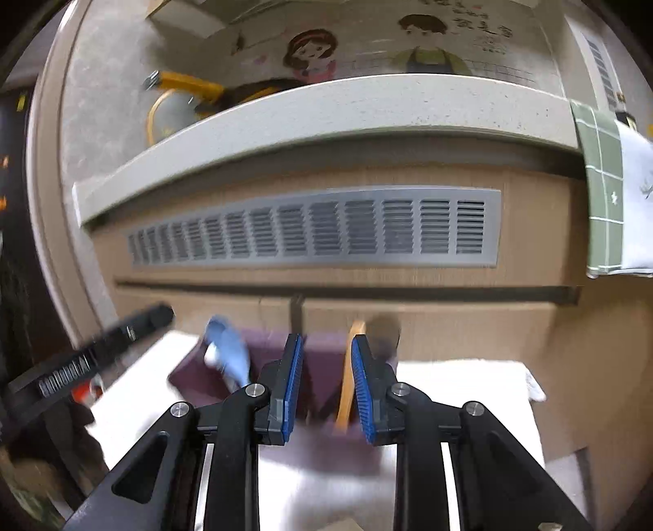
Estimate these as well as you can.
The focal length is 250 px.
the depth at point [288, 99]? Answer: About 7.5 in.
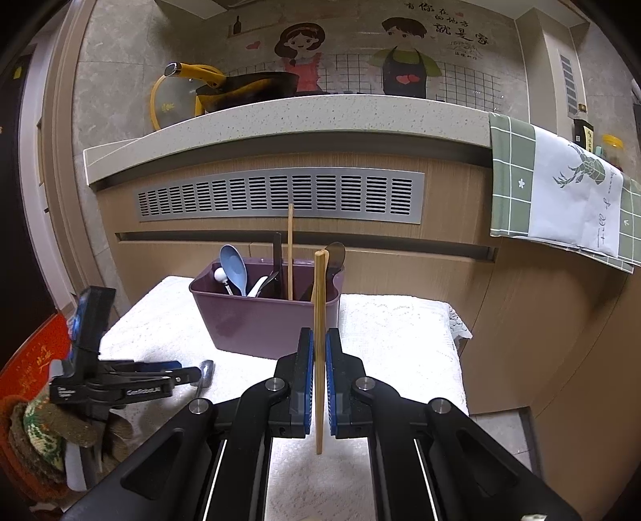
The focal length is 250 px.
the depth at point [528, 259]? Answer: About 12.8 in.
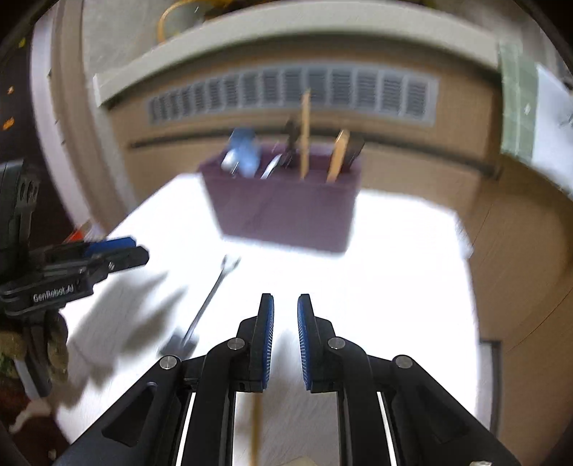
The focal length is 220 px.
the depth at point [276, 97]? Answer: About 12.4 in.
